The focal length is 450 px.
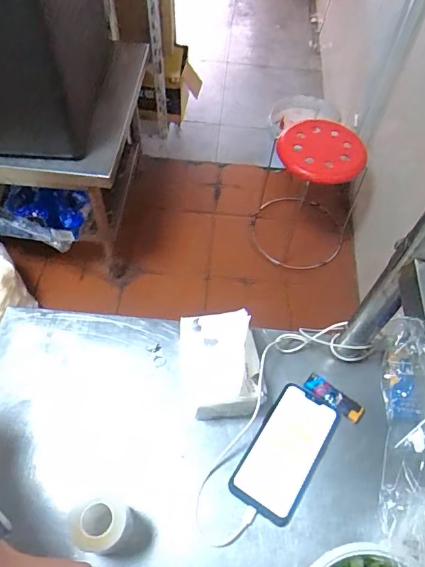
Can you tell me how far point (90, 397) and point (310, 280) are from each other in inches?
48.86

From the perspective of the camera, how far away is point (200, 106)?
2.710 m

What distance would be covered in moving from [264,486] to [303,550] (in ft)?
0.247

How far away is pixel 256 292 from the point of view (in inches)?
65.89

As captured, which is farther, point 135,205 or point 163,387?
point 135,205

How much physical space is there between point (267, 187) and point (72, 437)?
1.595 m

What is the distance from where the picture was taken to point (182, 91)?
82.94 inches

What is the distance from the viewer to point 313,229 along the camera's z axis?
1.871 metres

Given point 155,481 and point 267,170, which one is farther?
point 267,170

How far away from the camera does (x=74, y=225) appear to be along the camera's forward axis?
143.2cm

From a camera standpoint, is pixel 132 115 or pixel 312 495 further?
pixel 132 115

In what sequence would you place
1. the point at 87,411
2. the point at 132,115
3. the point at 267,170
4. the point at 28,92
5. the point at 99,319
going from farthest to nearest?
1. the point at 267,170
2. the point at 132,115
3. the point at 28,92
4. the point at 99,319
5. the point at 87,411

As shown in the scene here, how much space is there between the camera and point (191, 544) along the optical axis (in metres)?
0.494

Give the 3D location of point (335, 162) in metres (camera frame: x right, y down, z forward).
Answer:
(0.395, -0.388, 1.435)

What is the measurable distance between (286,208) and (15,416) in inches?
61.51

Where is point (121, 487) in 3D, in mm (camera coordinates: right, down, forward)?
(-107, 242, 530)

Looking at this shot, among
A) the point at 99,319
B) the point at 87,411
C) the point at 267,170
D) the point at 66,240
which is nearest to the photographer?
the point at 87,411

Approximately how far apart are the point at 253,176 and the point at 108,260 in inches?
30.24

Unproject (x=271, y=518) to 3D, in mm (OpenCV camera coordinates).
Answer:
(67, 266, 505)

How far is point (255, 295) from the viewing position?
167.3 centimetres

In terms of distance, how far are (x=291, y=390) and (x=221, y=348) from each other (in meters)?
0.110

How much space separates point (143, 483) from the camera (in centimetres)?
53.2

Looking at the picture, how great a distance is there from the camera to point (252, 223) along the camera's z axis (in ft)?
6.125
